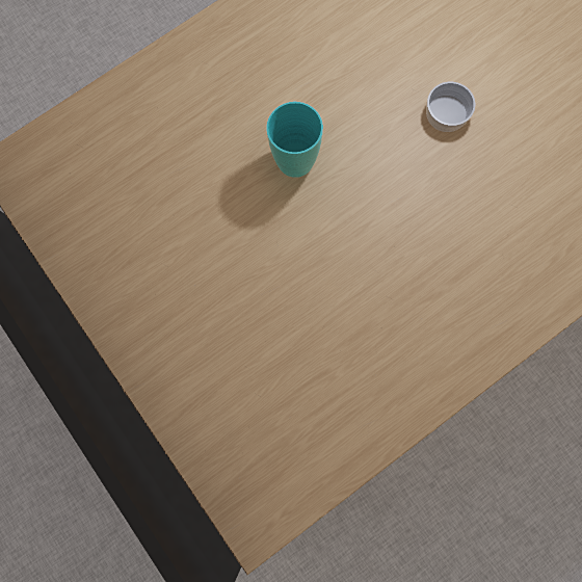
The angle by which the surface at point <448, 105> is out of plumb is 90 degrees.
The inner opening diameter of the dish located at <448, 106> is 7.6 cm.
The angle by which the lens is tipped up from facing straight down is 12 degrees.
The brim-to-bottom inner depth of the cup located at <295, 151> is 12.3 cm.
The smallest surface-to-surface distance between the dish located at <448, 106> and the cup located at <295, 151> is 20.2 cm.
